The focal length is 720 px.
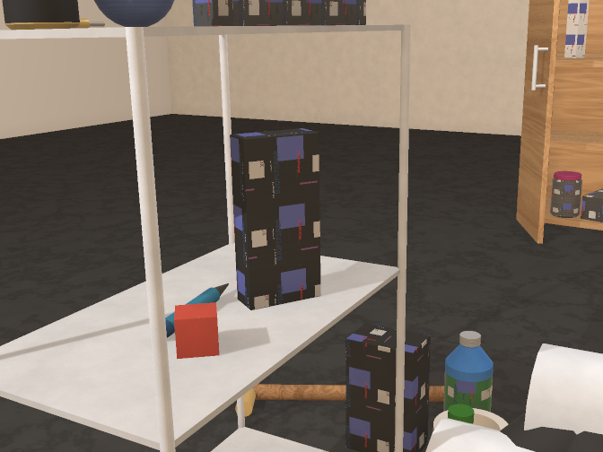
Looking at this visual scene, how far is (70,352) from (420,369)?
0.487 metres

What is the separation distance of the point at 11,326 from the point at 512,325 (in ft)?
3.366

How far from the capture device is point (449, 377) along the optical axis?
1053 mm

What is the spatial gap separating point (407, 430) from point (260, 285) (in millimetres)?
355

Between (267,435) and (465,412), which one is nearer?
(465,412)

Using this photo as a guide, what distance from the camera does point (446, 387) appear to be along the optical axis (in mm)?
1065

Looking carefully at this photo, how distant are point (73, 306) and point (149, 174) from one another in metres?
1.224

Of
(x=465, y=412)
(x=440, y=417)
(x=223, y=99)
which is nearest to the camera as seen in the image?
(x=465, y=412)

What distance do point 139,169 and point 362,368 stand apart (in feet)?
1.980

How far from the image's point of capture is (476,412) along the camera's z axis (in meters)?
1.024

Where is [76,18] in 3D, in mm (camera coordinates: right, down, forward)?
(-168, -156, 538)

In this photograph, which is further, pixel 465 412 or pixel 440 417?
pixel 440 417

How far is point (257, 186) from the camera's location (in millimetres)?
729

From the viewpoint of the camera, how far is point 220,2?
2.058 ft

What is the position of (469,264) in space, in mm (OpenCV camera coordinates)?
(427, 97, 1814)

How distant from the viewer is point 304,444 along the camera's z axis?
3.413 feet

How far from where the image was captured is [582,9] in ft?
6.979

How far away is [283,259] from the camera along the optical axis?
0.762m

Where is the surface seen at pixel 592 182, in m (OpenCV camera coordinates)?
(0.939, -0.140, 2.302)

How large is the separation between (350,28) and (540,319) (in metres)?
0.969

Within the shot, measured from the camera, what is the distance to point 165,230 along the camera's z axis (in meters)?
2.180

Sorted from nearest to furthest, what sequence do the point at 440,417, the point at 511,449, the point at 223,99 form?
the point at 511,449, the point at 223,99, the point at 440,417
